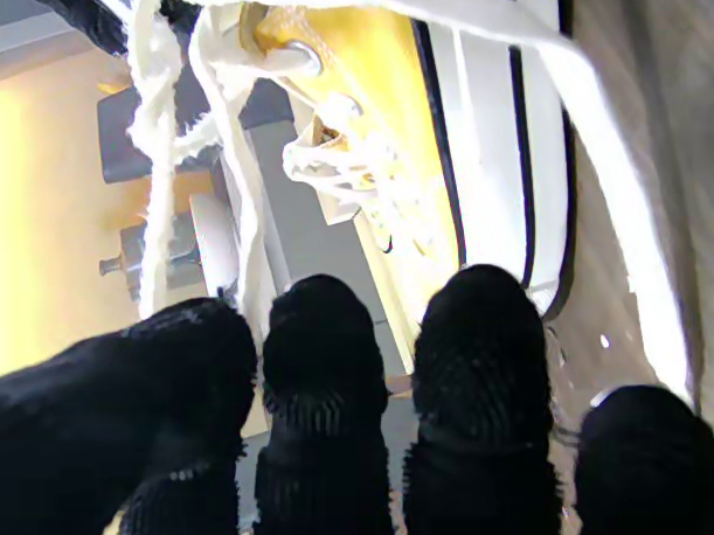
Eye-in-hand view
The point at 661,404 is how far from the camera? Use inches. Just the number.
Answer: 3.7
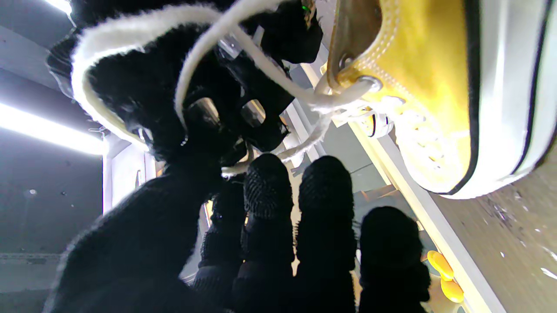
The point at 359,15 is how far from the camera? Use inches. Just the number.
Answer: 3.7
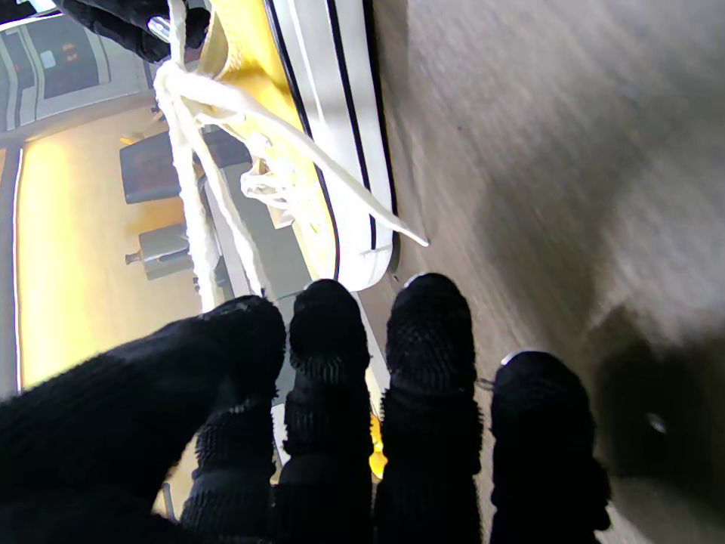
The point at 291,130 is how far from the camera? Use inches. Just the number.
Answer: 6.7
